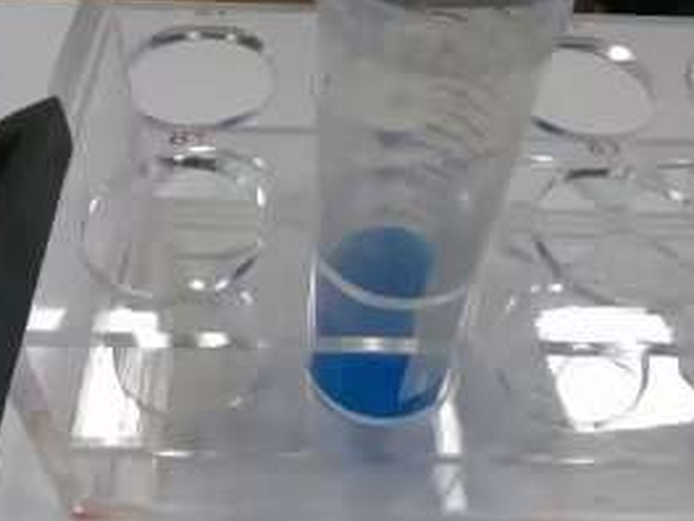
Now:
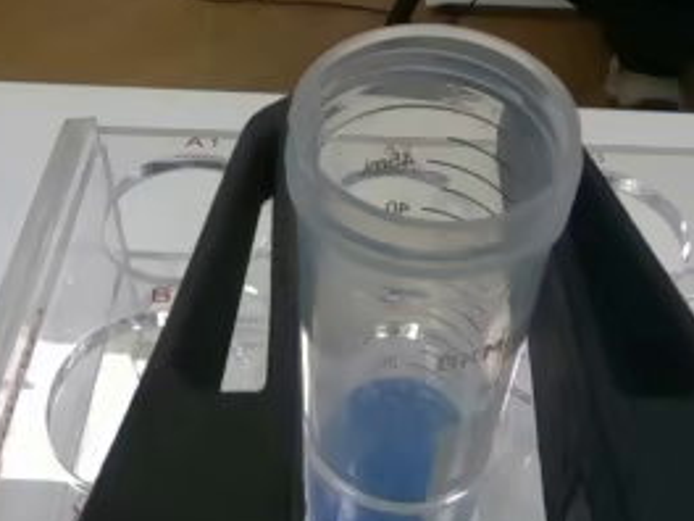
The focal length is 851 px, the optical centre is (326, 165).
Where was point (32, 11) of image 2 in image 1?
out of view
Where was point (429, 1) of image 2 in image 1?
out of view
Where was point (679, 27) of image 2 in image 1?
out of view
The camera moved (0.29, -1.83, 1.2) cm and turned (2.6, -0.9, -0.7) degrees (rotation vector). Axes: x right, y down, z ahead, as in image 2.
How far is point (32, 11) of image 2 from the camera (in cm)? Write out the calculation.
Same point in image 1: out of view, so can't triangulate
Depth ≈ 154.2 cm
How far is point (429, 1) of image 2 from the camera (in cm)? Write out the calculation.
Same point in image 1: out of view, so can't triangulate
Depth ≈ 157.6 cm
